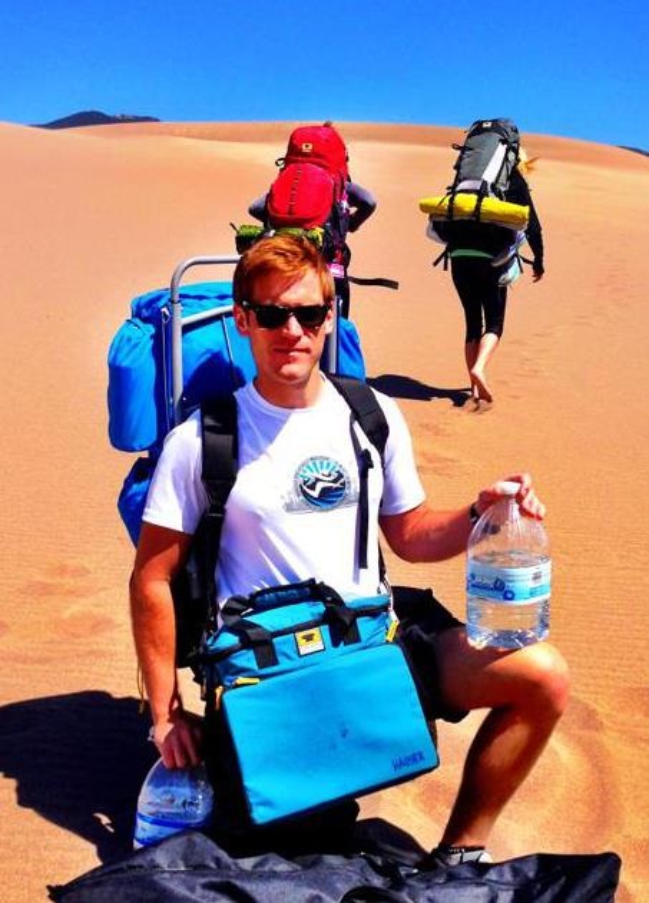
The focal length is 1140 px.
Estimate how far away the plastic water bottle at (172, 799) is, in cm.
278.9
